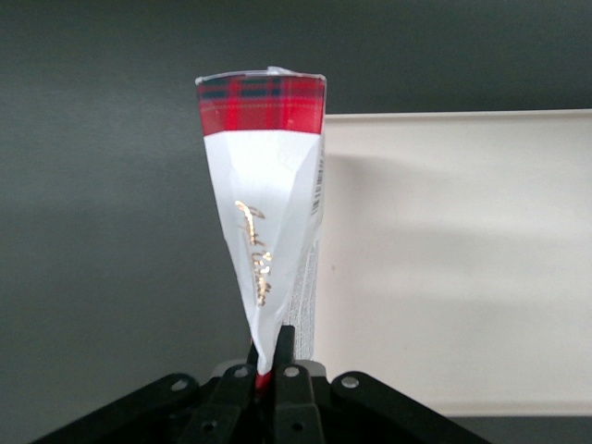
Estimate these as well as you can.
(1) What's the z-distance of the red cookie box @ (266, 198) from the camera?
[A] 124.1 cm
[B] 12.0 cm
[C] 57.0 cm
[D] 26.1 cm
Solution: B
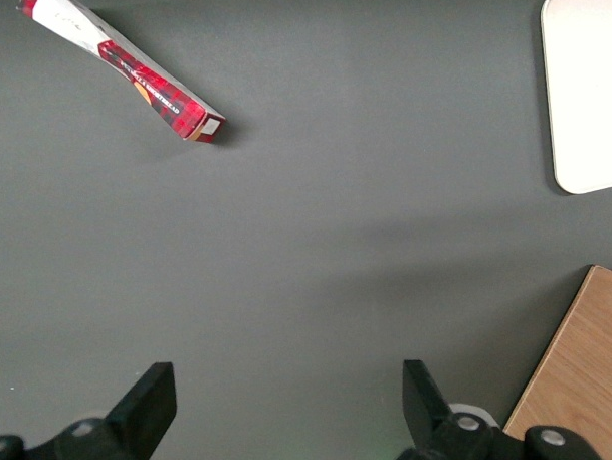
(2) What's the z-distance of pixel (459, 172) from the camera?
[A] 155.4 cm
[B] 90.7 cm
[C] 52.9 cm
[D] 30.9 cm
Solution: C
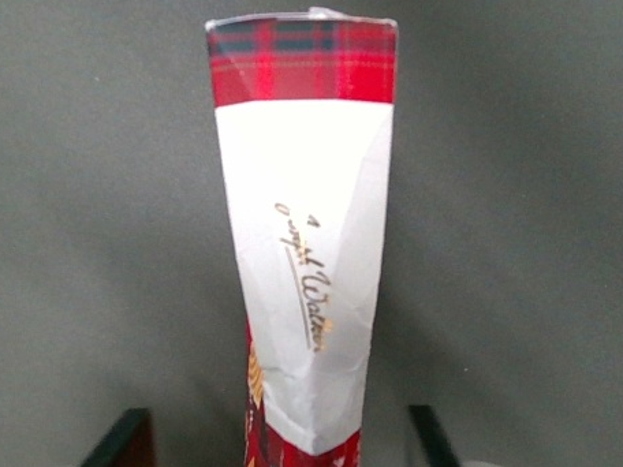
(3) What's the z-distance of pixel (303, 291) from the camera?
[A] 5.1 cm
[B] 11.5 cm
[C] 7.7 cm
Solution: B
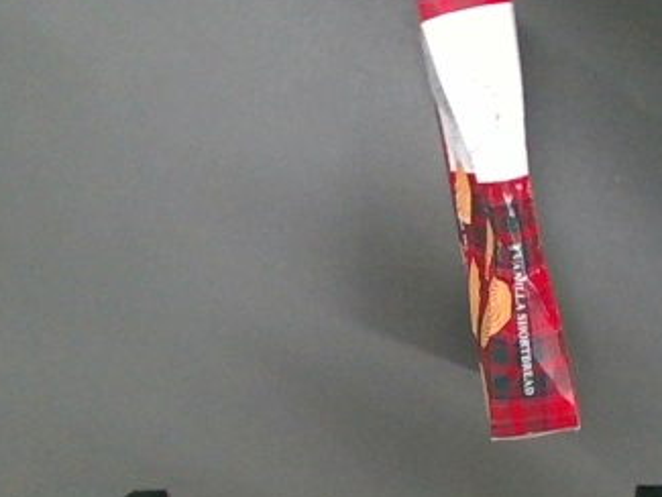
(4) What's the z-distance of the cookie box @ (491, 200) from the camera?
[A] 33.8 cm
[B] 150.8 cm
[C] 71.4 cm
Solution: A
